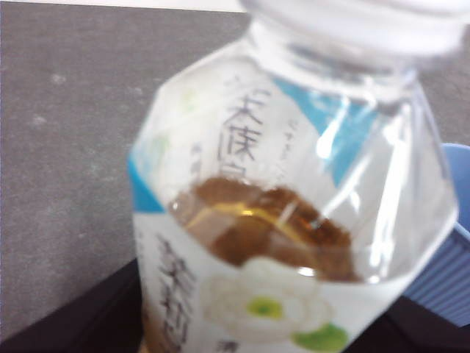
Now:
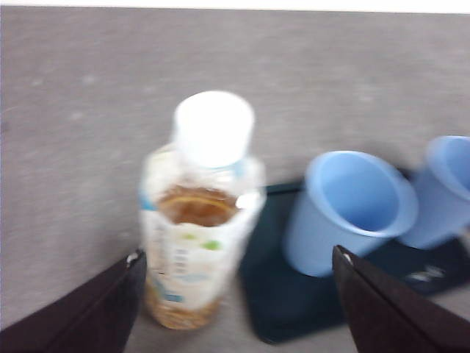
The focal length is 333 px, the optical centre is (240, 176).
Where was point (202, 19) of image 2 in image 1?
[201, 22]
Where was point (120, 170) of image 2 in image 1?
[99, 190]
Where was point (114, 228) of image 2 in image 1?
[86, 277]
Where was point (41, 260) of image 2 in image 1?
out of view
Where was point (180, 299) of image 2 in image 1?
out of view
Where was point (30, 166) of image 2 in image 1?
out of view
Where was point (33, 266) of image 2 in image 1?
out of view
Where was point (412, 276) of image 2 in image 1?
out of view
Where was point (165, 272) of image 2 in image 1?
out of view
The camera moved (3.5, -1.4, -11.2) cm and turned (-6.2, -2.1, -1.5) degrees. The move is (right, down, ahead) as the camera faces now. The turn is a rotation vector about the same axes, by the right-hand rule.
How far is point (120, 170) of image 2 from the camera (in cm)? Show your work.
Same point in image 1: (99, 190)
Lens distortion: small
Corrected for the turn = (99, 190) rotated by (6.2, 2.1, 1.5) degrees = (113, 150)
Shift in y = 150 - 170 = -20 px
Pixels from centre = 150 - 176 = -26 px
Depth = (focal length × move down - pixels from centre × move ahead) / shift = (333 × (-1.4) - (-26) × (-11.2)) / (-20) = (-466.2 - 291.2) / (-20) = -757.4 / (-20) = 37.9 cm
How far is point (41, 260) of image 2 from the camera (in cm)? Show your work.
Same point in image 1: out of view, so can't triangulate
Estimated depth ≈ 30.3 cm
